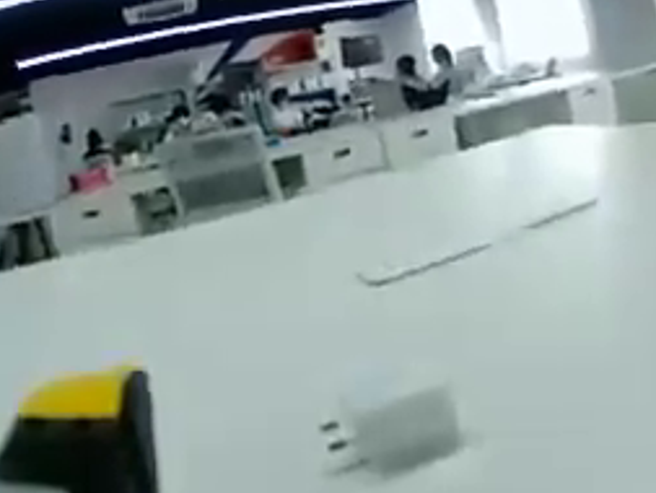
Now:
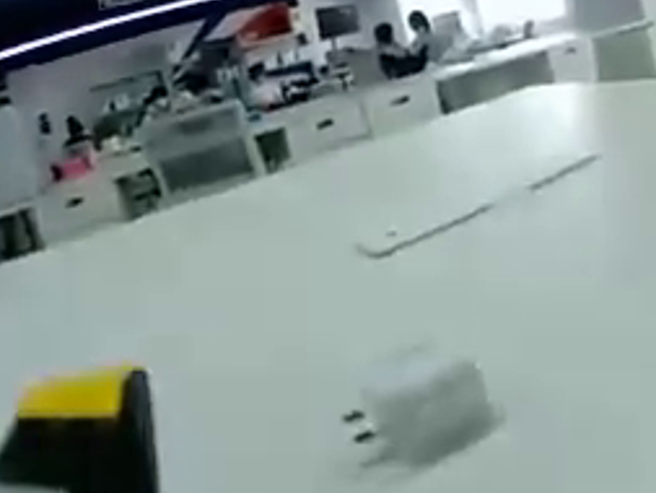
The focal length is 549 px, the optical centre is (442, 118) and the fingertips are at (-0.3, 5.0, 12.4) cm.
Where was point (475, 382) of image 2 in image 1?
[448, 403]
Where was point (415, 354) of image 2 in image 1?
[401, 377]
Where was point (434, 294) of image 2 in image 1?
[425, 323]
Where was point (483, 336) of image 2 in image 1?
[467, 364]
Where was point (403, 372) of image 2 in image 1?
[384, 390]
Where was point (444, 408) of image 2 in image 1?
[418, 424]
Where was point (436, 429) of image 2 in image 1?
[408, 442]
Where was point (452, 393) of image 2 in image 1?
[427, 411]
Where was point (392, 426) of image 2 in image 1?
[366, 438]
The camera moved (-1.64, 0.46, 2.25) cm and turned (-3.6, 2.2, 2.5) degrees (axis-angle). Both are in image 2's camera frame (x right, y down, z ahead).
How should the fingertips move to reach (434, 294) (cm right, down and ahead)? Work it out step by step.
In image 1: (425, 323)
Lens distortion: small
Without the rotation = (425, 323) rotated by (3.6, -2.2, -2.5) degrees = (412, 286)
Shift in x = 412 - 434 = -22 px
Pixels from centre = 412 - 442 = -30 px
Depth = (focal length * move right - pixels from centre * move ahead) / shift = (549 * (-1.64) - (-30) * 2.25) / (-22) = (-900.36 - (-67.5)) / (-22) = -832.86 / (-22) = 37.9 cm
Right of the camera: about -0.6 cm
Down from the camera: about 12.6 cm
From the fingertips = (right, down, depth) - fingertips = (-0.6, 12.6, 37.9) - (-0.3, 5.0, 12.4) = (-0.3, 7.6, 25.5) cm
Between the fingers? no
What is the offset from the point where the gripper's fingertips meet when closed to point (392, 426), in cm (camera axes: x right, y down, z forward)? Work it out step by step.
In image 1: (366, 438)
Lens distortion: too large to triangulate
Depth by eye: about 20.8 cm
Right of the camera: about -2.2 cm
Down from the camera: about 13.2 cm
From the fingertips = (right, down, depth) - fingertips = (-2.2, 13.2, 20.8) - (-0.3, 5.0, 12.4) = (-1.9, 8.2, 8.4) cm
Between the fingers? no
